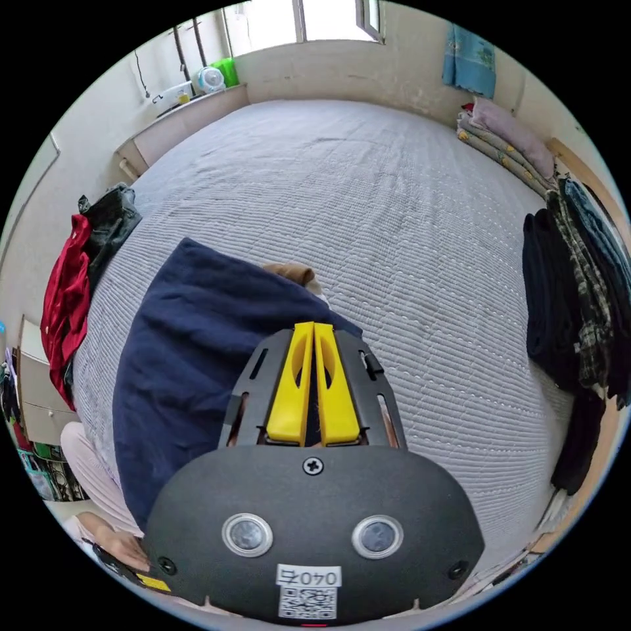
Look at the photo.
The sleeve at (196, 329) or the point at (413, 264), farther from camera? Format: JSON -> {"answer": "point at (413, 264)"}
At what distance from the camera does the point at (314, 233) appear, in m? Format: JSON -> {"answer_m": 0.261}
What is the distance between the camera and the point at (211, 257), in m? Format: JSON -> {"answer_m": 0.201}
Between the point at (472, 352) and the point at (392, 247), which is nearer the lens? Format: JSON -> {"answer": "point at (472, 352)"}
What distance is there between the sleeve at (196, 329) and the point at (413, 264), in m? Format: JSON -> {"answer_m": 0.293}
